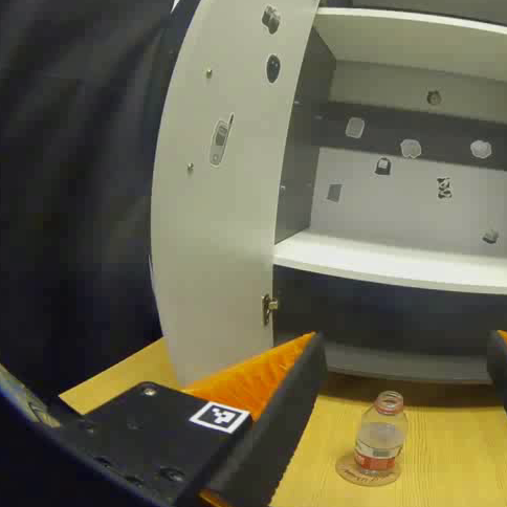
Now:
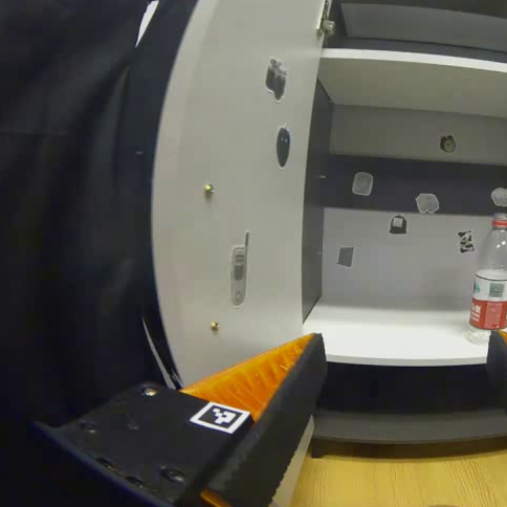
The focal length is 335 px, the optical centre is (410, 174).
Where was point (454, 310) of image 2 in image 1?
[427, 249]
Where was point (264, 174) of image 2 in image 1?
[253, 84]
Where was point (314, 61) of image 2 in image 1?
[310, 16]
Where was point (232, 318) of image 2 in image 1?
[205, 173]
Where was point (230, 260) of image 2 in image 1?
[215, 130]
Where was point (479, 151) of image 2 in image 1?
[463, 106]
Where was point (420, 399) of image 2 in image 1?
[381, 333]
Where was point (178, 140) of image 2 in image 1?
[195, 40]
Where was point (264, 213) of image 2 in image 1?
[249, 112]
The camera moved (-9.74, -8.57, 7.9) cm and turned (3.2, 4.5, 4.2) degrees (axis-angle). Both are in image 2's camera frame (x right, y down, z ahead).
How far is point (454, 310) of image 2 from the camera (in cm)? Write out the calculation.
In image 1: (427, 249)
Lens distortion: too large to triangulate
Estimated depth ~ 60.7 cm
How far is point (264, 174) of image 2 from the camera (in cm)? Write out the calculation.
In image 1: (253, 84)
Lens distortion: too large to triangulate
Estimated depth ~ 26.1 cm
